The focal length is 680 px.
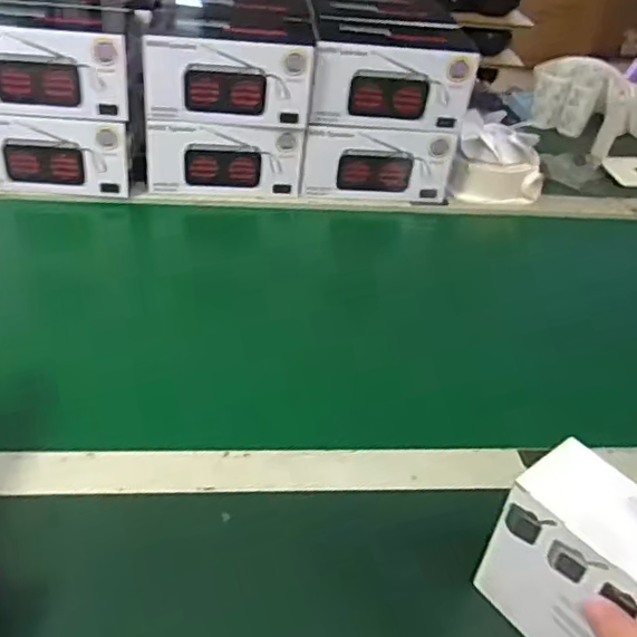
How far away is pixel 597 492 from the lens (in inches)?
16.67

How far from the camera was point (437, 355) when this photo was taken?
1107 mm

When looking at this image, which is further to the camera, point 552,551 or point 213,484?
point 213,484

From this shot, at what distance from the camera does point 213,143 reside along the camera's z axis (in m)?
0.801

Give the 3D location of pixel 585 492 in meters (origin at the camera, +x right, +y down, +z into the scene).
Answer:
(0.157, 0.101, 0.421)

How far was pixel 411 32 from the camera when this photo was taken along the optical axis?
2.574ft

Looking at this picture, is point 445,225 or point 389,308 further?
point 389,308

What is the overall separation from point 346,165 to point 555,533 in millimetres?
541

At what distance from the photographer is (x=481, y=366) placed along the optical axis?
108.3 centimetres

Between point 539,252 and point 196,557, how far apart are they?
2.153 ft

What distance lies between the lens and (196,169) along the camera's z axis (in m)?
0.819

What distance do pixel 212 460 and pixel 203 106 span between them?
0.428m

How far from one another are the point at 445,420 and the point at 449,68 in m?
0.598

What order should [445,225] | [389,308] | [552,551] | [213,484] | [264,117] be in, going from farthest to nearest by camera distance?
[389,308] → [445,225] → [264,117] → [213,484] → [552,551]

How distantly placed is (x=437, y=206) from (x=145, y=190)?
1.249 feet

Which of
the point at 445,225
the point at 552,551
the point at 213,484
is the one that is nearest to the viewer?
the point at 552,551

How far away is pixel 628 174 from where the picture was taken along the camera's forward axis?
1.105m

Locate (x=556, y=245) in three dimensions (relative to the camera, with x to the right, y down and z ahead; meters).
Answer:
(0.326, -0.101, 0.944)

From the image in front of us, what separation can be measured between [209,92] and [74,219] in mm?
238

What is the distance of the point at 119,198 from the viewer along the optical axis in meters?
0.818

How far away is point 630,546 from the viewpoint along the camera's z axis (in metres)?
0.400

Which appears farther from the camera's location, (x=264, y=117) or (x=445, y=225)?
(x=445, y=225)

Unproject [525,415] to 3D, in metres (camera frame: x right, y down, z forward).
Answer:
(0.328, 0.151, 1.115)
